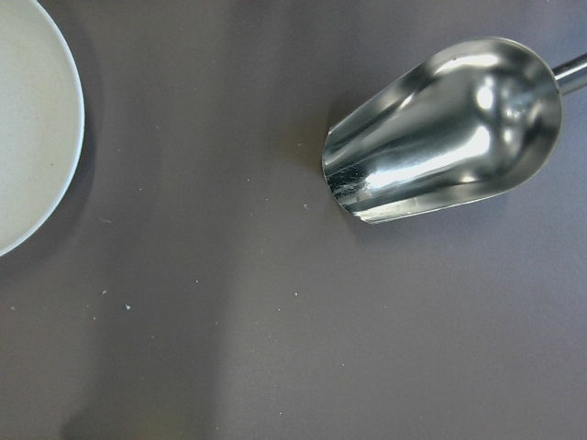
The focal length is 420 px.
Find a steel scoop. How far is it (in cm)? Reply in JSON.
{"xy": [449, 128], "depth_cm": 27.6}
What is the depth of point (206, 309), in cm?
30.0
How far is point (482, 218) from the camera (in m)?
0.304
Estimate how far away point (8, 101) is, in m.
0.288
